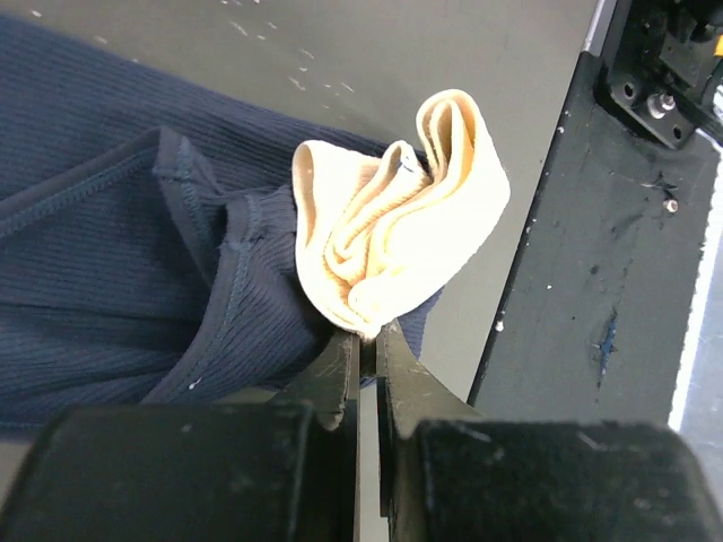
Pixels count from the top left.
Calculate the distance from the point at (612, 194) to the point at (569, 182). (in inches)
Just about 1.1 inches.
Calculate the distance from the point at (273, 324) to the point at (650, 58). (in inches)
Just about 9.5 inches.
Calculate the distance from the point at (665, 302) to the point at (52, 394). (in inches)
Just about 10.4 inches.
